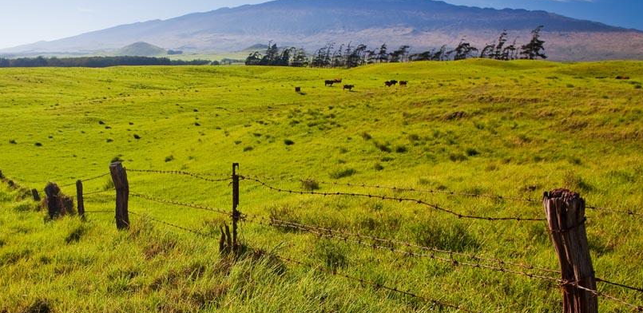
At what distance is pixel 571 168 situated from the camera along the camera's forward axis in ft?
48.4

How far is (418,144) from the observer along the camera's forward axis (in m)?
21.2

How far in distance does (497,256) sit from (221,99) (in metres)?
49.0

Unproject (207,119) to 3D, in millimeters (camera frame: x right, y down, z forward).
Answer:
(-10568, -3411, 39523)

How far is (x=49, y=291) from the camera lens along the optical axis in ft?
18.8

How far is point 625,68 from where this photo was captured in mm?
73375

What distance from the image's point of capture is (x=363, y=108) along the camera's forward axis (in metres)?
33.4

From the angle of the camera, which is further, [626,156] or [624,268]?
[626,156]

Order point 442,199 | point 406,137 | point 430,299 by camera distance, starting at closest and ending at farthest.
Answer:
point 430,299 < point 442,199 < point 406,137

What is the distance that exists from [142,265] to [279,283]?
2.46m

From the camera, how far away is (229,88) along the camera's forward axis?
220 ft

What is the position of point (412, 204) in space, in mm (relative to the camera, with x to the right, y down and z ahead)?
(2231, 1225, 11224)

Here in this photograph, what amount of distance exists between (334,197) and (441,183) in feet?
11.6

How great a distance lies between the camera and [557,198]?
11.7 ft

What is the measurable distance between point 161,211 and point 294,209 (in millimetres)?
6503

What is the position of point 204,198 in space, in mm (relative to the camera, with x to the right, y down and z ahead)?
(-4722, 1678, 17017)

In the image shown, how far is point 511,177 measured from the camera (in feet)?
45.7

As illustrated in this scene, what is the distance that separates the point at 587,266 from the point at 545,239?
5226 mm

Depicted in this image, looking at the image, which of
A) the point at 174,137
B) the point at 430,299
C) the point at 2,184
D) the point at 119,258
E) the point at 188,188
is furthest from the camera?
the point at 174,137

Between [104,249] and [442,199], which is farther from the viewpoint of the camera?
[442,199]

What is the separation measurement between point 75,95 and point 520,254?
70.1m

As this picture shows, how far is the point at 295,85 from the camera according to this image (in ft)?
226

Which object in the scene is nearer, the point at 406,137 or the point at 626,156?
the point at 626,156
